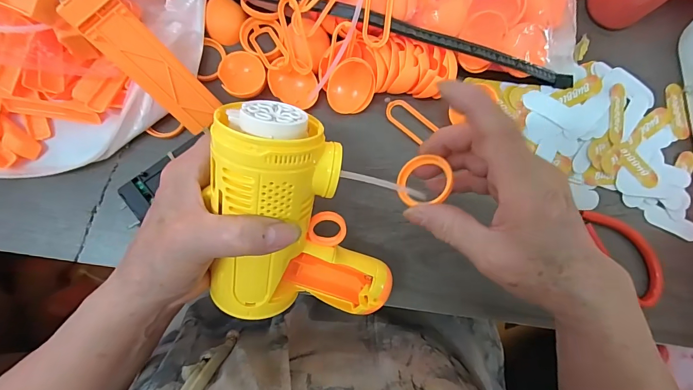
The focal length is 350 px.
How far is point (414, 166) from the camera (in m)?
0.22
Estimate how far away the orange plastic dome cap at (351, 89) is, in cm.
28.4
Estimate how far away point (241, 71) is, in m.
0.28
